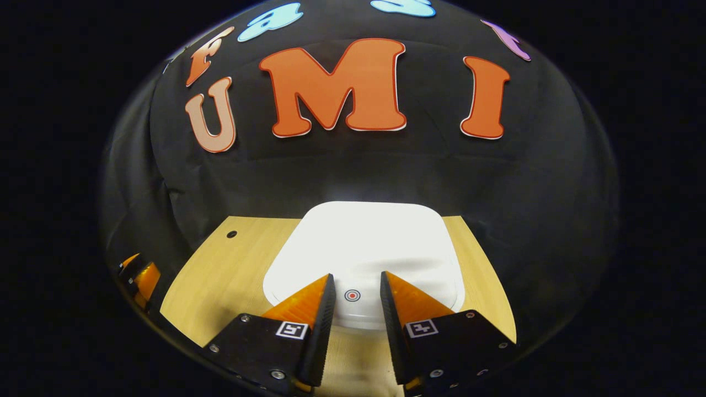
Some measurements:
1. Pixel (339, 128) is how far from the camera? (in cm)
38.7 centimeters
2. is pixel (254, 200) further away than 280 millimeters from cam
yep
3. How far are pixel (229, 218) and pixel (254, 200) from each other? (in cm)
21.0 centimeters
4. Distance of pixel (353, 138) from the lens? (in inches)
16.0 inches
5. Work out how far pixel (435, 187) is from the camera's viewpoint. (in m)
0.474 meters
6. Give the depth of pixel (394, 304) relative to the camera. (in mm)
101 millimeters
